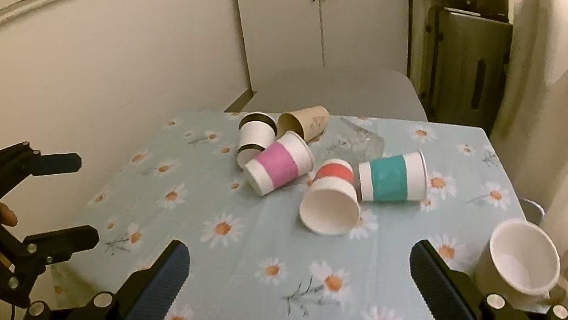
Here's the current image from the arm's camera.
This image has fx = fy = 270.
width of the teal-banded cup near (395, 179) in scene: 6.0cm
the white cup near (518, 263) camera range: 24.4cm
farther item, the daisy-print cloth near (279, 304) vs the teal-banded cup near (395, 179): the teal-banded cup
